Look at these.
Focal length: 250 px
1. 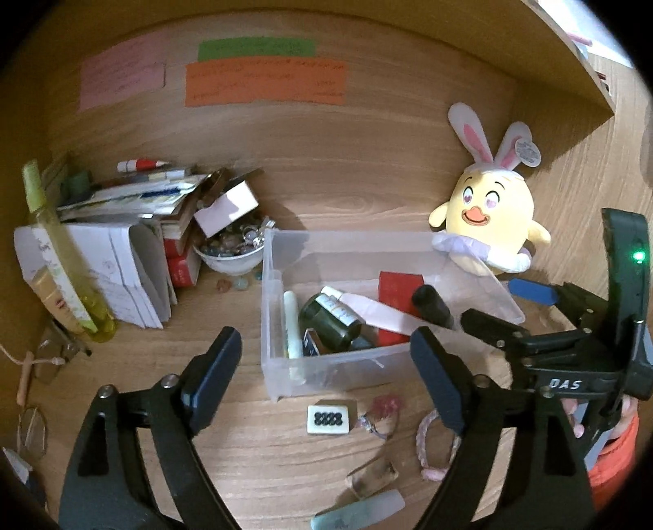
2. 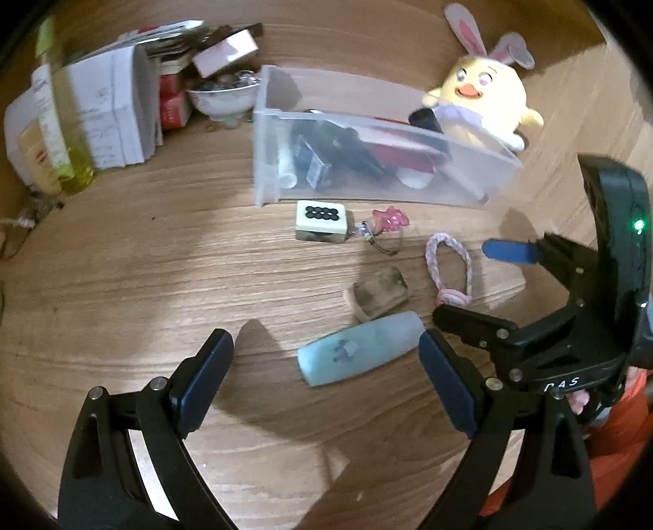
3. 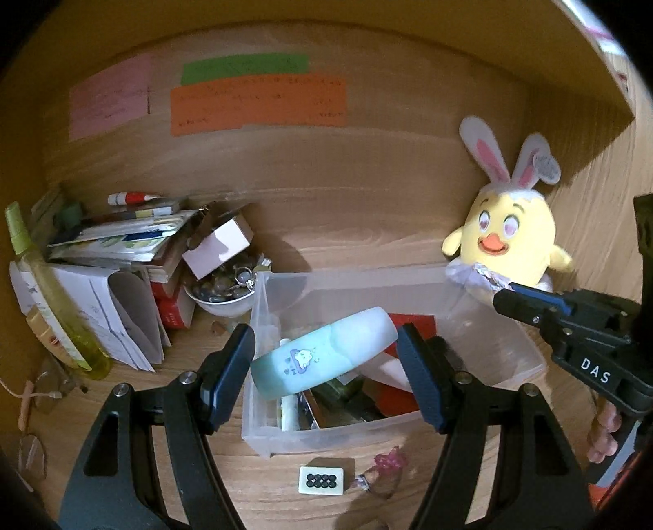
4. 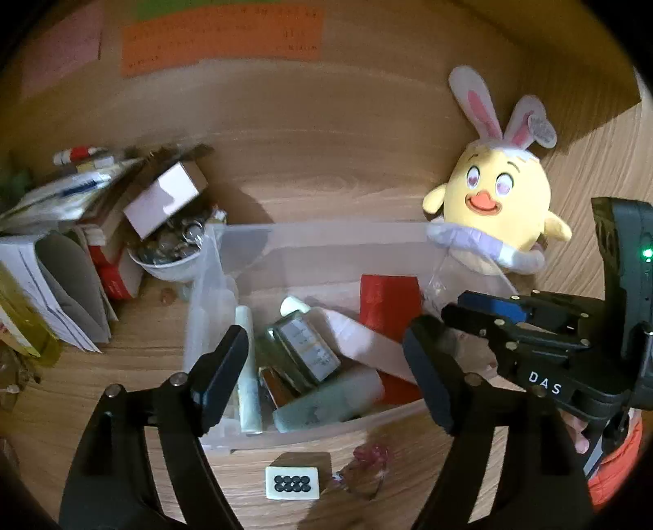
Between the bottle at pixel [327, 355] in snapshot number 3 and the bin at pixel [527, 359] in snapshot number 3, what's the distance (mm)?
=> around 217 millimeters
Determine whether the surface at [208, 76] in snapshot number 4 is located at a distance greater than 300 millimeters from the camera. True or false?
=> false
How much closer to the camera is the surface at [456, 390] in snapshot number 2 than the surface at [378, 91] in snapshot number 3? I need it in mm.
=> 178 millimeters
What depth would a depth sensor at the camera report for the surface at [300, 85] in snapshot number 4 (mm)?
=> around 210 millimeters
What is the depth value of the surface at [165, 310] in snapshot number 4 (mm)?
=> around 211 millimeters
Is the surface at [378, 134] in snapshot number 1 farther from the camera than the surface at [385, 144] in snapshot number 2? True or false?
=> true
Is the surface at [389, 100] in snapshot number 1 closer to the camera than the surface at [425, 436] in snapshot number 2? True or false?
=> false
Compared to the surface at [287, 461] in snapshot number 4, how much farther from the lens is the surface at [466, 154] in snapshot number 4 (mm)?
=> around 141 millimeters
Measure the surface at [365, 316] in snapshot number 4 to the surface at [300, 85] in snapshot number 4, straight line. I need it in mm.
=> around 236 millimeters
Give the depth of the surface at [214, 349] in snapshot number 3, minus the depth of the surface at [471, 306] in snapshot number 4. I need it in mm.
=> 83 millimeters
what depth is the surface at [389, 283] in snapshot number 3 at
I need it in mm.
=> around 271 millimeters
